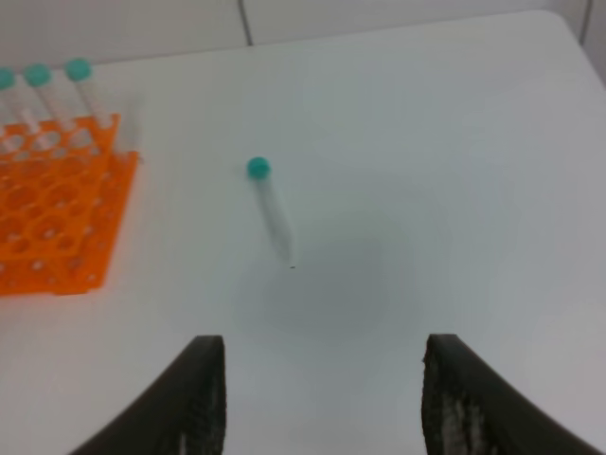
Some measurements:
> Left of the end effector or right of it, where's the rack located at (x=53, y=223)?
left
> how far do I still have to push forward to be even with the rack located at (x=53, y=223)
33.4 cm
